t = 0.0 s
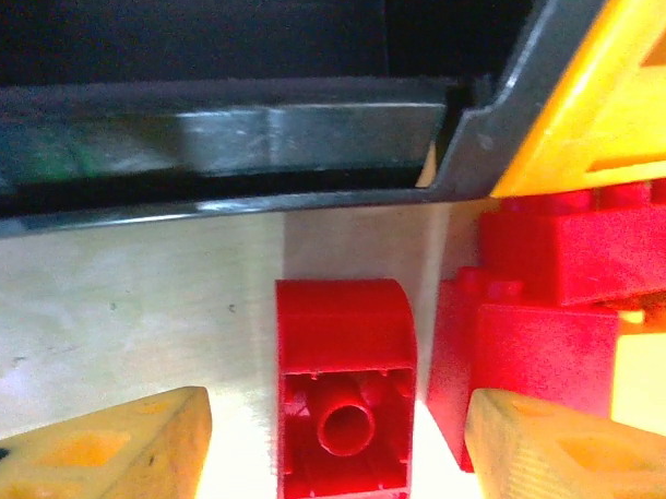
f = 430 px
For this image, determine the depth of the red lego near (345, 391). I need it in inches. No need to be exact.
approximately 4 in
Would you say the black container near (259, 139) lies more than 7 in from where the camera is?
no
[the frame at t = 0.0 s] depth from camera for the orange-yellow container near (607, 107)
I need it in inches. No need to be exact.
approximately 3 in
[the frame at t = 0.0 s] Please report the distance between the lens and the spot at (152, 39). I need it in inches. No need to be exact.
approximately 4 in
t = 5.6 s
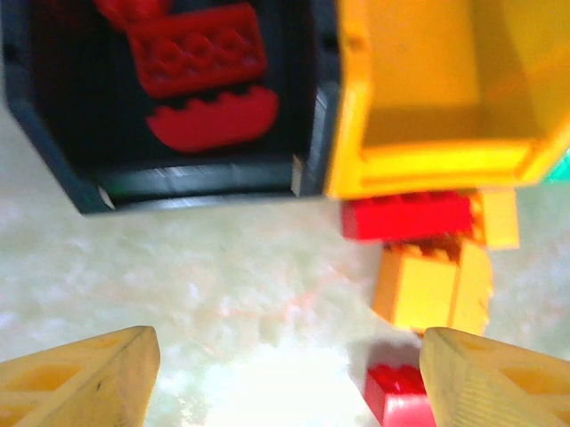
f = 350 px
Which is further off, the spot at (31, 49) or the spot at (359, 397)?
the spot at (359, 397)
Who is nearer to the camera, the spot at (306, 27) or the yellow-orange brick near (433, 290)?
the spot at (306, 27)
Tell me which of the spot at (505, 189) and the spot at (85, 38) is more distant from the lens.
the spot at (505, 189)
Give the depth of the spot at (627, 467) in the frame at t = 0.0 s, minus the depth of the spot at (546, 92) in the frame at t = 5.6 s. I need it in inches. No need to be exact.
-4 in
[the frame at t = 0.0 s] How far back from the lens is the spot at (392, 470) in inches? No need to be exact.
approximately 4 in
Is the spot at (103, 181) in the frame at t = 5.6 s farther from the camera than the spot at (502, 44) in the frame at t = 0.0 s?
yes
